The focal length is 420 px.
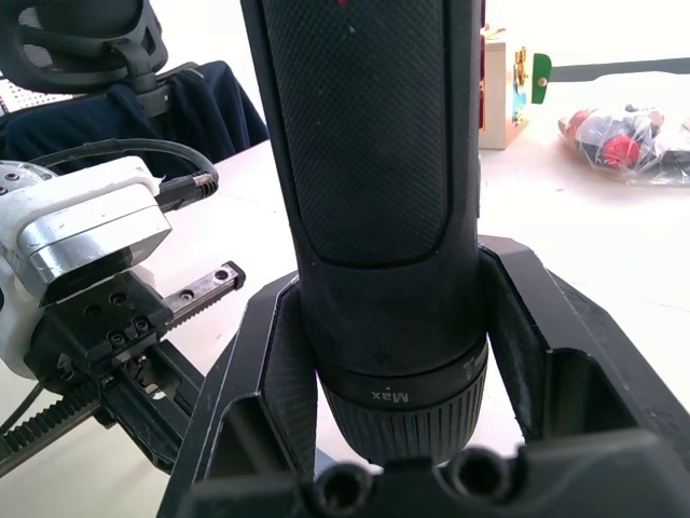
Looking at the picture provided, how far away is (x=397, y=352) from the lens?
0.252 ft

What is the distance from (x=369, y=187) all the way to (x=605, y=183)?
17.46 inches

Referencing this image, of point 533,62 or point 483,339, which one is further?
point 533,62

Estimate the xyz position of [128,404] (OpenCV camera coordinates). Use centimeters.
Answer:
(-7.7, 5.2, 14.8)

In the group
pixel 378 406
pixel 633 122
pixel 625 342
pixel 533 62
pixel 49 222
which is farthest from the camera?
pixel 533 62

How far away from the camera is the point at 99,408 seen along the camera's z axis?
151 mm

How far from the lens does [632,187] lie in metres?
0.41

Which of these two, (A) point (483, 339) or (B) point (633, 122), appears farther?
(B) point (633, 122)

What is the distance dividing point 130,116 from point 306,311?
3.022 ft

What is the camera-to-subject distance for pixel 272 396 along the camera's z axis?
64 millimetres

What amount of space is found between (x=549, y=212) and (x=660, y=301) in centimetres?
13.9

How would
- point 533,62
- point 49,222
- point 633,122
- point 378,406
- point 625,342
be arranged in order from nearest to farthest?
1. point 625,342
2. point 378,406
3. point 49,222
4. point 633,122
5. point 533,62

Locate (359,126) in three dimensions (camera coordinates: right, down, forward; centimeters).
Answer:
(0.2, -1.9, 6.0)

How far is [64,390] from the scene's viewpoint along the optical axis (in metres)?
0.17

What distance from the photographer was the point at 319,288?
2.96 inches

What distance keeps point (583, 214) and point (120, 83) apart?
909 millimetres

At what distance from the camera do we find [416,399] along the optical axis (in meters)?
0.08

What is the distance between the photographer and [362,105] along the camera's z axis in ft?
0.19

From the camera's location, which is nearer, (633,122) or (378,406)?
(378,406)

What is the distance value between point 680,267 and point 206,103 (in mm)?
910

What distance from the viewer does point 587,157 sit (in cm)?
42.2

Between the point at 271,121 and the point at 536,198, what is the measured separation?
0.41 meters

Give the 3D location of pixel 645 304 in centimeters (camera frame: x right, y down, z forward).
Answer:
(19.9, 3.2, 27.4)
